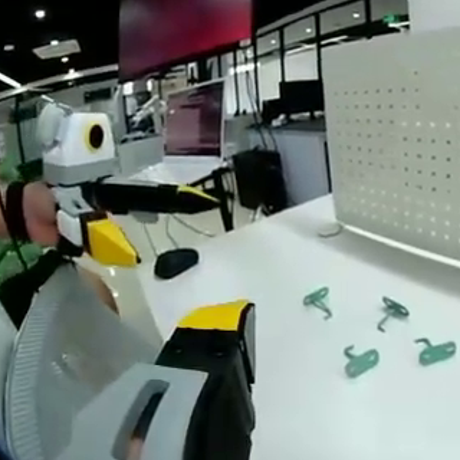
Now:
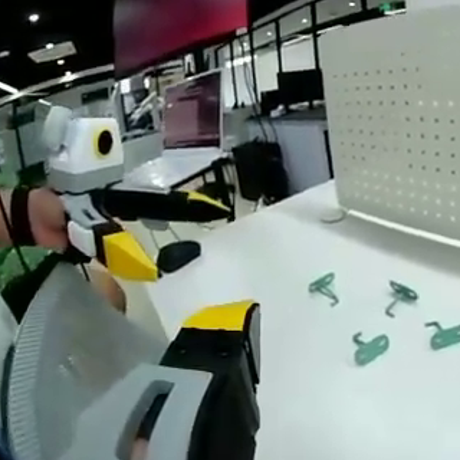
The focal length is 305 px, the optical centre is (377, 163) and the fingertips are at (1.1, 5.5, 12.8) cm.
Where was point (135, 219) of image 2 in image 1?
[126, 212]
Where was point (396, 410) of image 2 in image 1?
[384, 422]
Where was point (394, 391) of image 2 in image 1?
[383, 404]
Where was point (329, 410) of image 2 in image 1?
[321, 420]
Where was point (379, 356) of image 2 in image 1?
[369, 369]
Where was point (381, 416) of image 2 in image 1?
[370, 427]
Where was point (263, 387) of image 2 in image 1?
[258, 388]
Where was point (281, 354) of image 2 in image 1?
[277, 367]
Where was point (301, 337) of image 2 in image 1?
[295, 348]
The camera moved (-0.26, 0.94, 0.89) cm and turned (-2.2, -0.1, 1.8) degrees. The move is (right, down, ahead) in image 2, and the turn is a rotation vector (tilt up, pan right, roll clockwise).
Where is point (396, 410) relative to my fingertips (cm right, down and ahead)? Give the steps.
Same point in image 1: (384, 422)
Lens distortion: too large to triangulate
Depth by eye ≈ 20.9 cm
Right of the camera ≈ 1.7 cm
Down from the camera ≈ 22.5 cm
Offset = (right, down, depth) - fingertips = (1.7, 22.5, 20.9) - (1.1, 5.5, 12.8) = (0.6, 17.0, 8.1) cm
Would the fingertips close on that exact spot? no
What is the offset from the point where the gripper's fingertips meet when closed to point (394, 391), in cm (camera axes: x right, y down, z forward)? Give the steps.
Same point in image 1: (383, 404)
Lens distortion: too large to triangulate
Depth by eye ≈ 23.1 cm
Right of the camera ≈ 1.6 cm
Down from the camera ≈ 21.9 cm
Offset = (right, down, depth) - fingertips = (1.6, 21.9, 23.1) - (1.1, 5.5, 12.8) = (0.5, 16.4, 10.3) cm
Would the fingertips close on that exact spot? no
